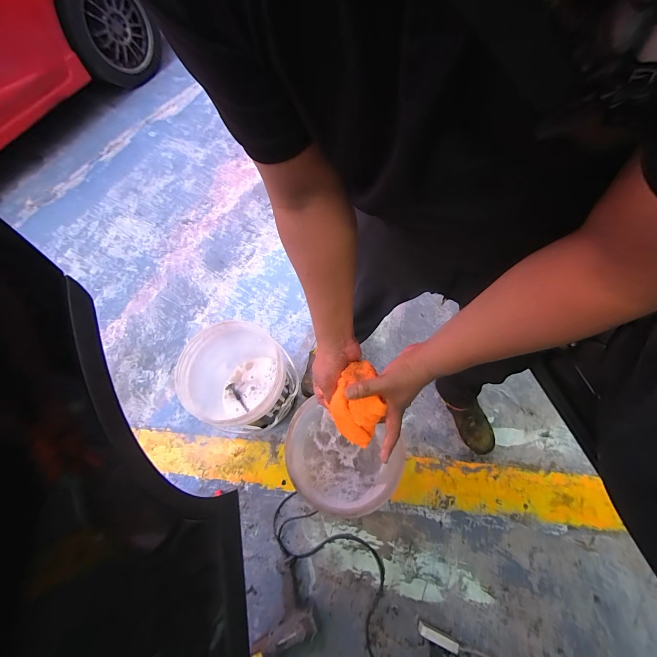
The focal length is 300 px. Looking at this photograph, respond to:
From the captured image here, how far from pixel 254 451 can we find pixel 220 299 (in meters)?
0.686

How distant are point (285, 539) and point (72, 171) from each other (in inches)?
92.59

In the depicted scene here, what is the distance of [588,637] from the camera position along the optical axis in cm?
83.4

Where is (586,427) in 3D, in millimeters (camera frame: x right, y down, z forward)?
(591, 228, 684)

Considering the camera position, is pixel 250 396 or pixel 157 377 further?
pixel 157 377

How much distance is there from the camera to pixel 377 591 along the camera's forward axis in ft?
2.965

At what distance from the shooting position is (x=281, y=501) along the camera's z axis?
1.017 m

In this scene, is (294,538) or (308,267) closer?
(308,267)

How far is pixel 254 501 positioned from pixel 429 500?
0.593 meters

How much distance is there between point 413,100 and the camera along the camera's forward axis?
0.656 ft

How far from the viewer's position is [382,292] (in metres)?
0.744

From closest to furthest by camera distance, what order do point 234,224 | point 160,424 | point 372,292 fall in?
point 372,292 < point 160,424 < point 234,224

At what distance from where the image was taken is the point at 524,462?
3.375 feet

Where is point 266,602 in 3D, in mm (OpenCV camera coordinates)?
(-188, 825, 901)

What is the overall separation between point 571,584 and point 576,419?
23.41 inches

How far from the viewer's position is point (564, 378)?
75.0 centimetres

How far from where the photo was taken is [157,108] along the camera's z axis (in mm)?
2076

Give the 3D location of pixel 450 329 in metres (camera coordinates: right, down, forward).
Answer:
(0.161, 0.002, 0.394)

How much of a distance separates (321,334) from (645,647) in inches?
50.60

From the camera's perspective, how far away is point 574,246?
0.277m

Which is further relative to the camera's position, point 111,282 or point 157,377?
point 111,282

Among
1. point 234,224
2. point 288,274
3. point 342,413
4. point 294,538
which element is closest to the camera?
point 342,413

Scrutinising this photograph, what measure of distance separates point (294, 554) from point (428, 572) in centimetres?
41.6
